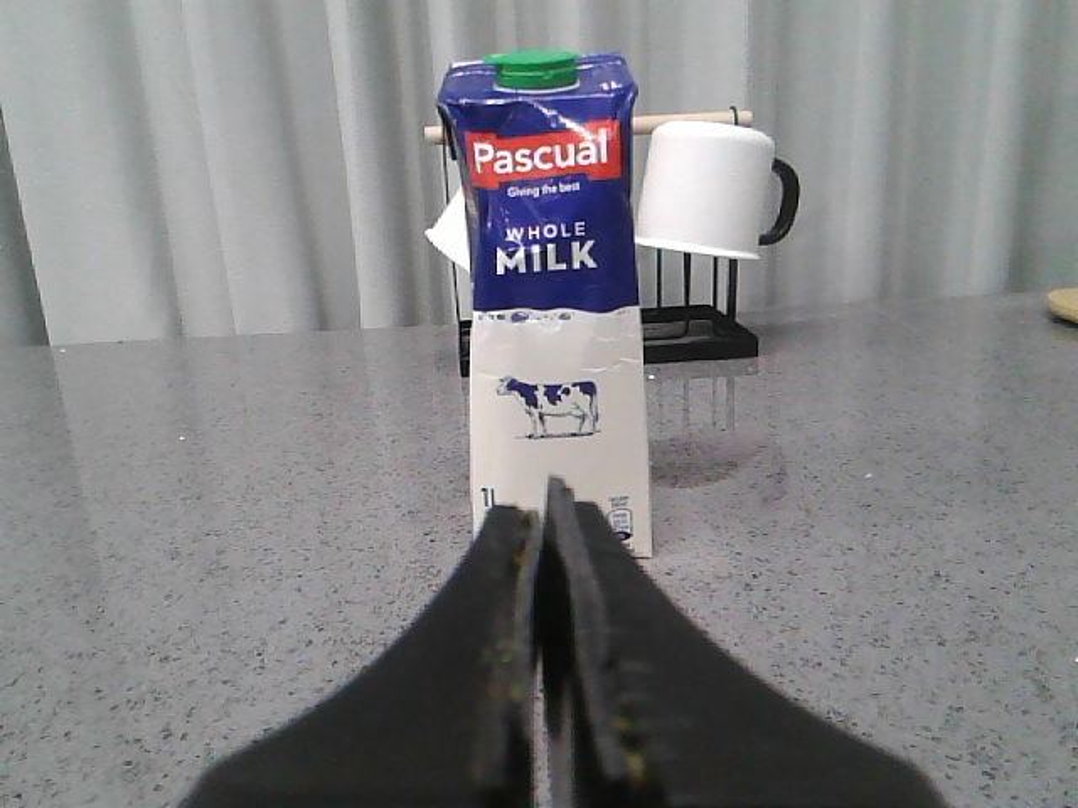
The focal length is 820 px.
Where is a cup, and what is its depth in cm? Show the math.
Location: (709, 169)
Edge pixels: (711, 255), (729, 125)
Span in the image = sqrt((729 - 711)**2 + (255 - 125)**2) = 131 px
Actual span ~ 8.7 cm
Depth = focal length * actual span / span in the image = 820 * 8.7 / 131 = 54.5 cm
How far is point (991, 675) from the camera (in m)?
0.268
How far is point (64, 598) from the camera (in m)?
0.341
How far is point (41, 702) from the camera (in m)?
0.277
